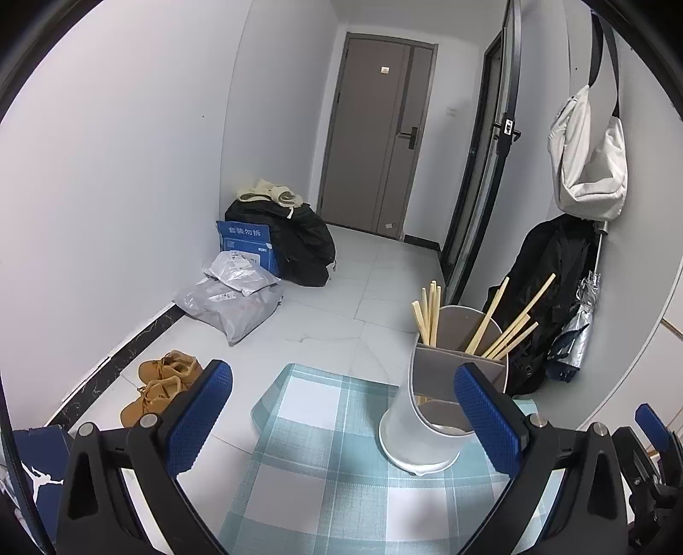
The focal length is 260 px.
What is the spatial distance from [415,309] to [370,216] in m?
2.37

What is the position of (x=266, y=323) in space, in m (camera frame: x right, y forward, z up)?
(-0.327, 1.120, -0.141)

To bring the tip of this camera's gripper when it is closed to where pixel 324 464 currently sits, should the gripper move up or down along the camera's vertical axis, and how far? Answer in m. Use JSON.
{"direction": "down", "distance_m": 0.166}

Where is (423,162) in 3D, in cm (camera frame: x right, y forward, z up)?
(74.7, 209.7, 116.4)

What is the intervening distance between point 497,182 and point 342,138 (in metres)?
1.83

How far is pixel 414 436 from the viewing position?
22.9 cm

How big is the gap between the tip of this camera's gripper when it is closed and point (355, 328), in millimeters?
1081

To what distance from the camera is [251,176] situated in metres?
1.34

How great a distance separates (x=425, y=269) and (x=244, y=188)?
1.42 m

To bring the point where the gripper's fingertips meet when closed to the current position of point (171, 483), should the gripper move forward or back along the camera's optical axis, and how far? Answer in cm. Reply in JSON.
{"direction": "back", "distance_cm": 9.1}

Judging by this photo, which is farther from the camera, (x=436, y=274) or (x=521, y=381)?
(x=436, y=274)

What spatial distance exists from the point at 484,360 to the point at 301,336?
910 mm

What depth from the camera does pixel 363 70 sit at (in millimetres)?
1786

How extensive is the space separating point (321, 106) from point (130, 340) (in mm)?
2325

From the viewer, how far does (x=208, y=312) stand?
0.98 meters

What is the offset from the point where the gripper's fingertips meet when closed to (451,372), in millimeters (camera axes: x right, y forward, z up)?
(118, 123, -52)

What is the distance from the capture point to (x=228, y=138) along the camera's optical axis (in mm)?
1016

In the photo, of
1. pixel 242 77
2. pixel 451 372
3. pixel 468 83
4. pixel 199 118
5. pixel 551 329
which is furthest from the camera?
pixel 468 83

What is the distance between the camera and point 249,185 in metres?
1.35

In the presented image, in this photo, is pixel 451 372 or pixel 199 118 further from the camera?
pixel 199 118

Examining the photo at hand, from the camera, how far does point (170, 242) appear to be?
0.89 meters

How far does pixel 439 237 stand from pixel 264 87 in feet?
6.53

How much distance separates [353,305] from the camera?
53.93 inches

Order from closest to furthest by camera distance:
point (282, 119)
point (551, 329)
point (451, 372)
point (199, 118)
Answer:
point (451, 372), point (551, 329), point (199, 118), point (282, 119)

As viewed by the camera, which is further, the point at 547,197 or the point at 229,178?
the point at 229,178

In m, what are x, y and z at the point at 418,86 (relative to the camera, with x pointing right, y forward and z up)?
(0.690, 1.752, 1.837)

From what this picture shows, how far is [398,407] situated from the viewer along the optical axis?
0.842 feet
